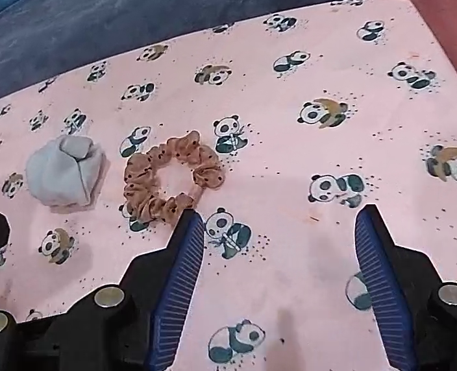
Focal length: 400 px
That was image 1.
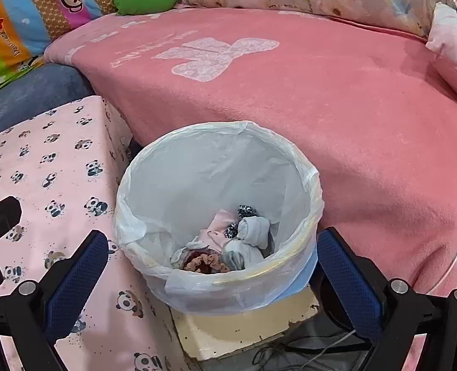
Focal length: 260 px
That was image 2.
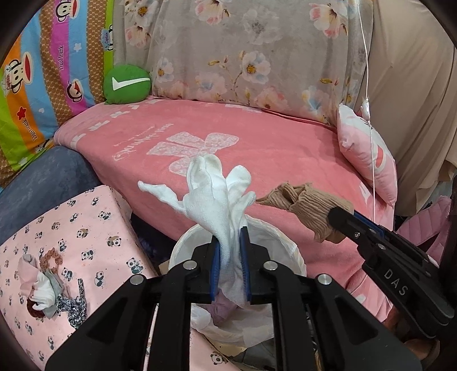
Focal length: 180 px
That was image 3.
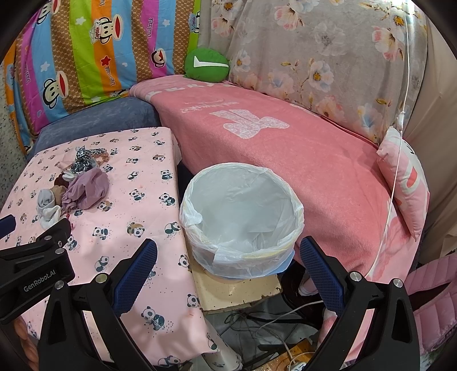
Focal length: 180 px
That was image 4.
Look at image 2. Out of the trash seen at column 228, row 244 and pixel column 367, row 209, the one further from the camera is the trash seen at column 228, row 244.
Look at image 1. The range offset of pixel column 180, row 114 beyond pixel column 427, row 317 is 9.9 inches.
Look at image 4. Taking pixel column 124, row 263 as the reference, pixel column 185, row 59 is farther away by 37.6 inches.
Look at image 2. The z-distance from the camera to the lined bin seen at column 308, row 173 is 11.8 inches.
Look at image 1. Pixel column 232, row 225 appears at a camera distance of 9.8 inches.
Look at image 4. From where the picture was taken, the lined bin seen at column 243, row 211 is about 20.0 inches away.
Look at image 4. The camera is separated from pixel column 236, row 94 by 34.7 inches.
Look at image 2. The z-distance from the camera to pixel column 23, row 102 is 24.4 inches.
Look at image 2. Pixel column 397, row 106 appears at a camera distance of 13.6 inches.
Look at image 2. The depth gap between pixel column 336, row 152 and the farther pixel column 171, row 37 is 13.4 inches.
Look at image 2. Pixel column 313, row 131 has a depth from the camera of 12.8 inches.
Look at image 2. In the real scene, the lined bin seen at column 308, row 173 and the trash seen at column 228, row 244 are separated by 8.0 inches, point to point.
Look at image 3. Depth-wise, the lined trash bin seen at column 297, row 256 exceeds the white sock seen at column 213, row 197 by 7.0 inches.
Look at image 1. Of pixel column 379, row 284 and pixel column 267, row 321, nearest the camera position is pixel column 379, row 284.
